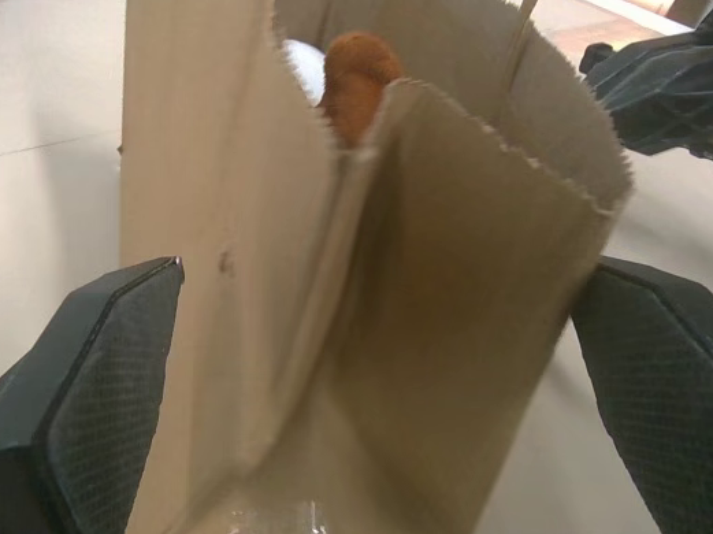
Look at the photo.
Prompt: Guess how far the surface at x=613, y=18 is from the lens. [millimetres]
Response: 698 millimeters, roughly.

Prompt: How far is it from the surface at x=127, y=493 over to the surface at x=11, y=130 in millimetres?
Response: Just about 278 millimeters.

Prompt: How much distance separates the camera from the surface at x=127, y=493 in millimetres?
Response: About 72 millimeters.

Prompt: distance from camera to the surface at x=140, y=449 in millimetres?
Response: Roughly 76 millimeters.

